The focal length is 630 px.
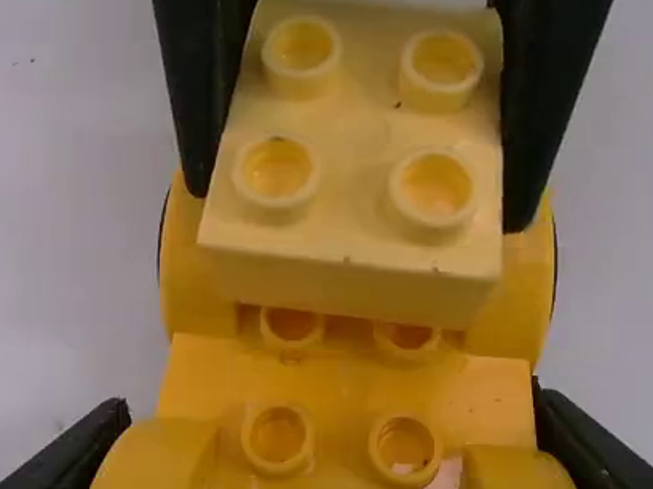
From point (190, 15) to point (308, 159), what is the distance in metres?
0.02

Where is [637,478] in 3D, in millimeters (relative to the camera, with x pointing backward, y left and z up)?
(-70, -34, -26)

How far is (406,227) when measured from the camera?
0.228 ft

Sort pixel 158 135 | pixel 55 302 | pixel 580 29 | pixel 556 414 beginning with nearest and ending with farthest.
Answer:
pixel 580 29
pixel 556 414
pixel 55 302
pixel 158 135

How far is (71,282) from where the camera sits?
0.393 ft

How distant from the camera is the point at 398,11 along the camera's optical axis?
8.1 centimetres

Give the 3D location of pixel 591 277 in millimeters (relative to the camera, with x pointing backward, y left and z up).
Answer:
(-120, -51, -6)

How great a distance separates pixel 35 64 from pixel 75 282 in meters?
0.06

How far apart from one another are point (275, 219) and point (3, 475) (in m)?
0.07

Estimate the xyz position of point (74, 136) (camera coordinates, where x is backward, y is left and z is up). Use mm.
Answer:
(-138, 57, 24)

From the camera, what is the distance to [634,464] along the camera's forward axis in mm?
73

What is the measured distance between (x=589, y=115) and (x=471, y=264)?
0.09 meters

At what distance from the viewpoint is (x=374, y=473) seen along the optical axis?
8.1 cm

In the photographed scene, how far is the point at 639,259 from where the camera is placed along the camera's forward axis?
0.12m

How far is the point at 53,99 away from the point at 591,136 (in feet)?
0.41

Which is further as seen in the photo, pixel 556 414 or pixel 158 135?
pixel 158 135

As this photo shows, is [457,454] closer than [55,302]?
Yes

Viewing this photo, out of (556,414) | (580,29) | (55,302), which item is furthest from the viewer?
(55,302)

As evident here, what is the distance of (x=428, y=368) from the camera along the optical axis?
0.286 ft

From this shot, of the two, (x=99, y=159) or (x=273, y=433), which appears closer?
(x=273, y=433)

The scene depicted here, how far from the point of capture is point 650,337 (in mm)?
113

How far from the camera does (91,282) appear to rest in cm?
12.0

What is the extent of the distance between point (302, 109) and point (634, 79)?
106 millimetres
